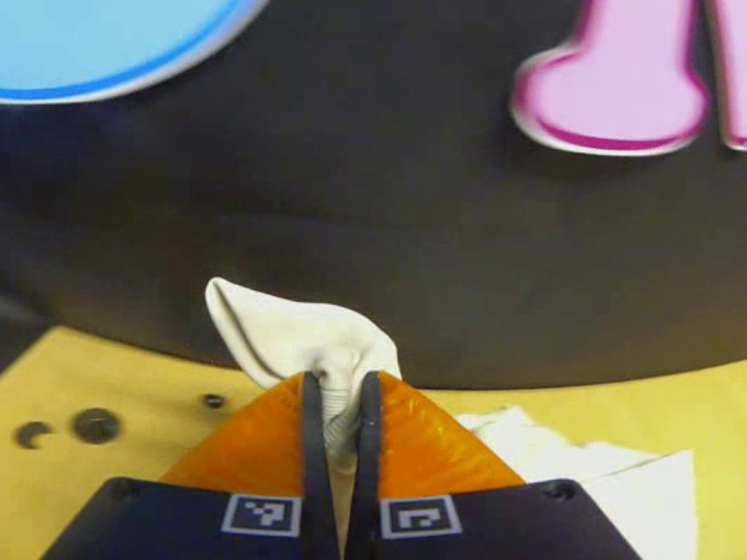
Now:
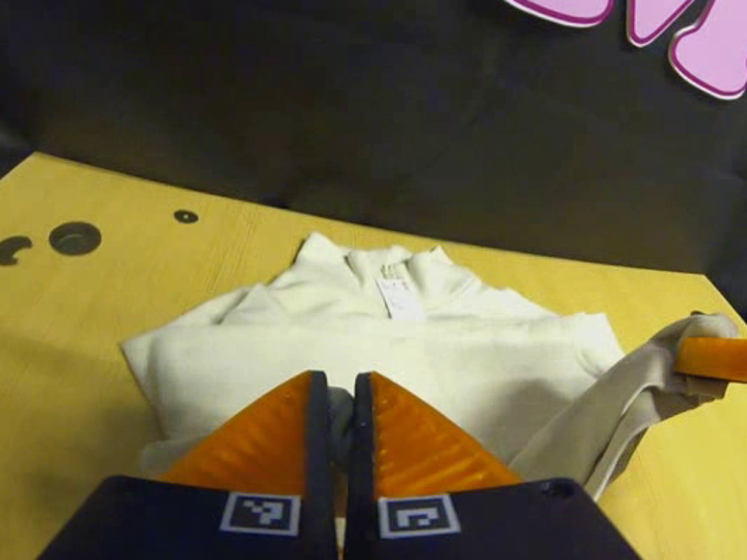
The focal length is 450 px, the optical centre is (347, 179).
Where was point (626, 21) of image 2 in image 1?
[721, 120]
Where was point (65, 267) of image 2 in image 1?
[88, 452]
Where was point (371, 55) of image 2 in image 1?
[382, 234]
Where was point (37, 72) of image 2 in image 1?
[24, 260]
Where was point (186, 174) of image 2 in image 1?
[215, 352]
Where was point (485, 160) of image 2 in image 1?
[558, 320]
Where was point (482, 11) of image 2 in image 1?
[522, 167]
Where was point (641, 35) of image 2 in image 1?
[745, 134]
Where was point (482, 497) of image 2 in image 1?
on the gripper
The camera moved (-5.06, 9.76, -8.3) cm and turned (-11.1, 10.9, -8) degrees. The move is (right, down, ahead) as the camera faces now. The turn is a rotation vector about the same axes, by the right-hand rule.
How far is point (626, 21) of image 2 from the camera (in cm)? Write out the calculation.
In image 1: (721, 120)
Lens distortion: too large to triangulate
Depth by eye ≈ 30.4 cm
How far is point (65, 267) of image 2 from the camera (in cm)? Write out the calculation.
In image 1: (88, 452)
Lens distortion: too large to triangulate
Depth by eye ≈ 35.2 cm
